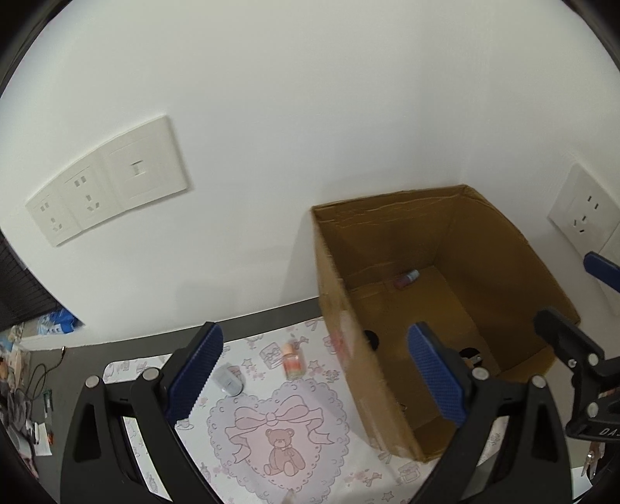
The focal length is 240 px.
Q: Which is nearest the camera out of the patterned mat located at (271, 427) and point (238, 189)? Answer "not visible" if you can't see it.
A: point (238, 189)
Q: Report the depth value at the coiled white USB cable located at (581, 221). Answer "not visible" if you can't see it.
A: not visible
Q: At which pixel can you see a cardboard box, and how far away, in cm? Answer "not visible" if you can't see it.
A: (388, 240), 35.7 cm
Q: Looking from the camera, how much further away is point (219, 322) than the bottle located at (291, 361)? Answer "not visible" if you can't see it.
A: ~6.5 cm
